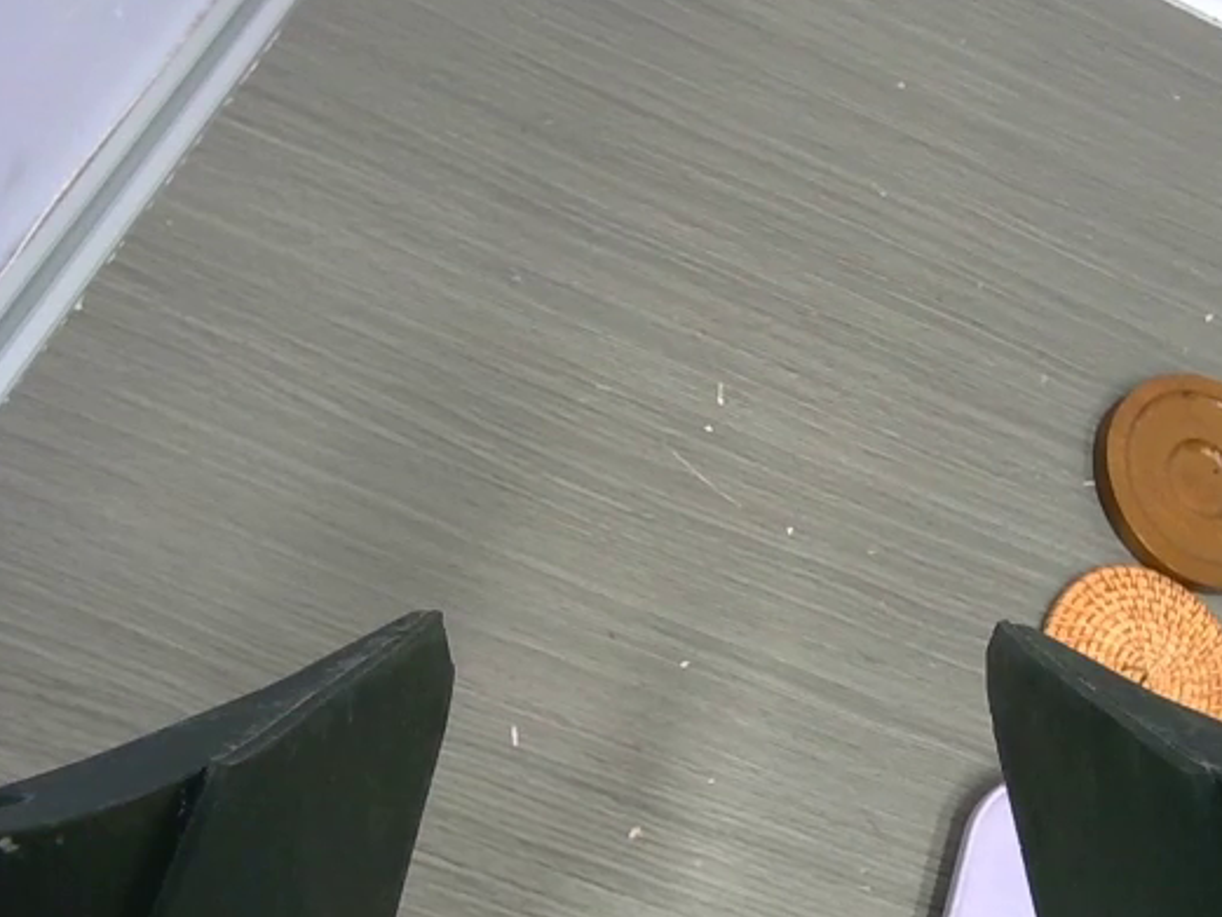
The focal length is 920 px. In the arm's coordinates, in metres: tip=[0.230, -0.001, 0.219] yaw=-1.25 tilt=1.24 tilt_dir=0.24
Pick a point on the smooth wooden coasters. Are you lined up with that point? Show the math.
Smooth wooden coasters: at (1199, 479)
Spot straight below the gripper: (588, 763)
Offset right in the image ~ 0.282 m
Offset up in the image ~ 0.138 m
Image right, in the arm's axes = (cos(yaw), sin(yaw)) = (cos(-1.25), sin(-1.25)) = (0.315, -0.949)
Image up, in the arm's axes = (-sin(yaw), cos(yaw)) = (0.949, 0.315)
Move = offset right * image right + offset up * image up = 0.282 * (0.315, -0.949) + 0.138 * (0.949, 0.315) = (0.220, -0.224) m
Target = tip + move = (0.230, -0.001) + (0.220, -0.224) = (0.450, -0.225) m
Length of the move = sqrt(0.220**2 + (-0.224)**2) = 0.314 m
Lined up (within 0.02 m)? 0.314 >= 0.02, so no
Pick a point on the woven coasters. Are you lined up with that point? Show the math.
Woven coasters: at (1141, 639)
Spot straight below the gripper: (588, 763)
Offset right in the image ~ 0.237 m
Offset up in the image ~ 0.058 m
Image right, in the arm's axes = (cos(yaw), sin(yaw)) = (cos(-1.25), sin(-1.25)) = (0.315, -0.949)
Image up, in the arm's axes = (-sin(yaw), cos(yaw)) = (0.949, 0.315)
Move = offset right * image right + offset up * image up = 0.237 * (0.315, -0.949) + 0.058 * (0.949, 0.315) = (0.130, -0.207) m
Target = tip + move = (0.230, -0.001) + (0.130, -0.207) = (0.360, -0.208) m
Length of the move = sqrt(0.130**2 + (-0.207)**2) = 0.244 m
Lined up (within 0.02 m)? 0.244 >= 0.02, so no
